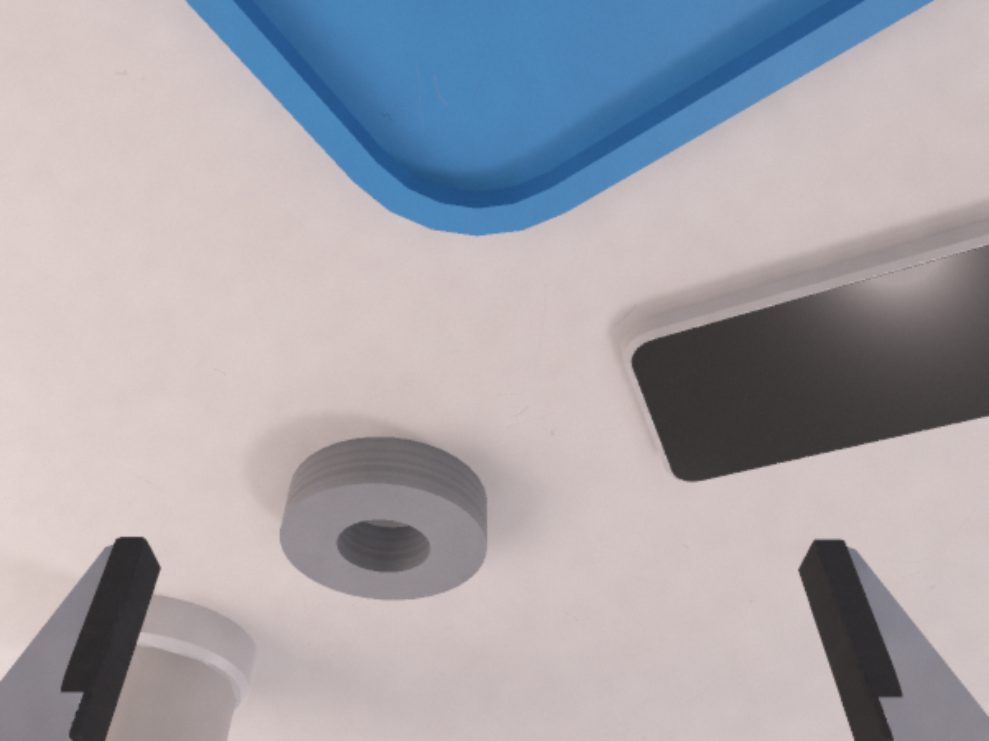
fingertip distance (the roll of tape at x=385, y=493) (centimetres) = 12
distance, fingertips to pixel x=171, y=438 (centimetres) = 16
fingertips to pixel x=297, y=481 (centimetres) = 14
